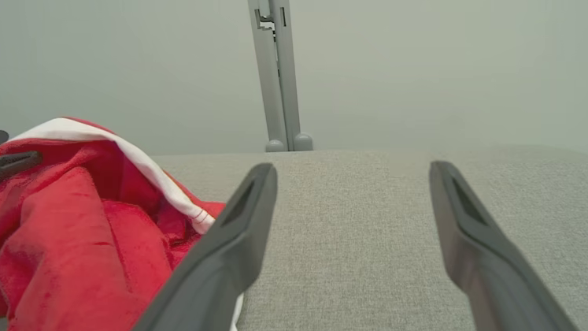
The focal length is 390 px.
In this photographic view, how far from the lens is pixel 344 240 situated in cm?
31.2

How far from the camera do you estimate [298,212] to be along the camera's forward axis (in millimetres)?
351

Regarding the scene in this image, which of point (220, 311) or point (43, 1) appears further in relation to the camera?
point (43, 1)

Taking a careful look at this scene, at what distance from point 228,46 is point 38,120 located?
42.1cm

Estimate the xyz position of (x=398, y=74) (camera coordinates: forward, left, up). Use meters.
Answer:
(0.724, -0.204, 0.177)

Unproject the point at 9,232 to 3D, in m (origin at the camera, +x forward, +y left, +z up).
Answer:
(0.259, 0.176, -0.041)

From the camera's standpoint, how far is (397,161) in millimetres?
427

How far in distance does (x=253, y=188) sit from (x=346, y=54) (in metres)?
0.664

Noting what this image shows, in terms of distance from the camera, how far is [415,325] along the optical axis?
0.778 feet

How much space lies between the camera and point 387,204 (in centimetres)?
35.0

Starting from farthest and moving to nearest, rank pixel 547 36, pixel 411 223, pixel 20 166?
pixel 547 36 → pixel 411 223 → pixel 20 166

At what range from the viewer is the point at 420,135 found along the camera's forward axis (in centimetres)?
78.1

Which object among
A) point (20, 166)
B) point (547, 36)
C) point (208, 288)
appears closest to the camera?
point (208, 288)

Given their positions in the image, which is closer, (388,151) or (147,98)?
(388,151)

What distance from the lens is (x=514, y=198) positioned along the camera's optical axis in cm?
34.2

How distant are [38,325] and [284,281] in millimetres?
142

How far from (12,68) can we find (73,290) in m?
0.764

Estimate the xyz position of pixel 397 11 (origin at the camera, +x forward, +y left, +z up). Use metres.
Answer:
(0.669, -0.188, 0.280)

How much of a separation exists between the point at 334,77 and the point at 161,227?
1.676 ft

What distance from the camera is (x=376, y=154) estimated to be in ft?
1.467

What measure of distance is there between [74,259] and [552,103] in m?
0.841

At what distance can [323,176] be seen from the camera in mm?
405

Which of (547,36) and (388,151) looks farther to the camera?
(547,36)
